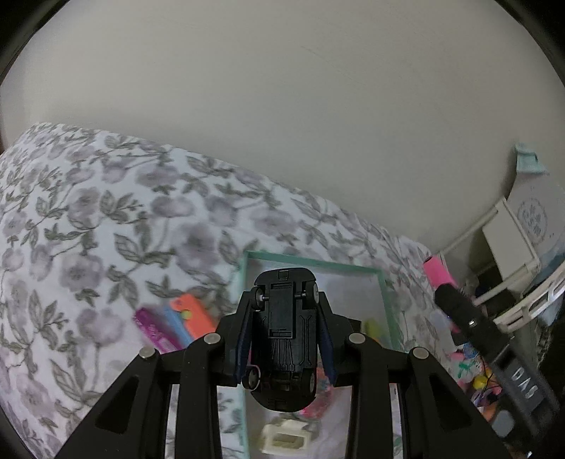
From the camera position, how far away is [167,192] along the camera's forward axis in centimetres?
29.8

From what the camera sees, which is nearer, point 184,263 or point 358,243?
point 184,263

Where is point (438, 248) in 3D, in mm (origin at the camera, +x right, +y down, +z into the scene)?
(479, 18, 533)

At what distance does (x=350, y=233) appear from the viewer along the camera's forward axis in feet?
1.320

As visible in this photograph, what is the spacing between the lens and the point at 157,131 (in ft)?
1.148

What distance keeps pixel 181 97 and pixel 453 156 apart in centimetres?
55.7

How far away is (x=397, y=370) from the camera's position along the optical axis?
0.061 m

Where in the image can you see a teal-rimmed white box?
(311, 263)

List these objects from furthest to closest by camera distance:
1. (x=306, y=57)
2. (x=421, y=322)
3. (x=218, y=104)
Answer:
(x=421, y=322)
(x=218, y=104)
(x=306, y=57)

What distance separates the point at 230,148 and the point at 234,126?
48mm

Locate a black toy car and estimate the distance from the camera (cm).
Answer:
[286, 335], 9.2 cm

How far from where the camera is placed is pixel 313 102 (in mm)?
307

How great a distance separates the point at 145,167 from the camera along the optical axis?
1.000 feet

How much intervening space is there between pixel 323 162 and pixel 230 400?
0.408m

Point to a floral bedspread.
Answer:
(88, 226)

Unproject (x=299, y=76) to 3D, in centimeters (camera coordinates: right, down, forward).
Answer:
(3.0, -26.8, 27.4)

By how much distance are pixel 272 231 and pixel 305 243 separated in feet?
0.185

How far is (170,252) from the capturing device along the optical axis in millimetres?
250

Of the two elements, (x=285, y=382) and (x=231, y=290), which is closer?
(x=285, y=382)

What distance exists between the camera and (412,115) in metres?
0.291
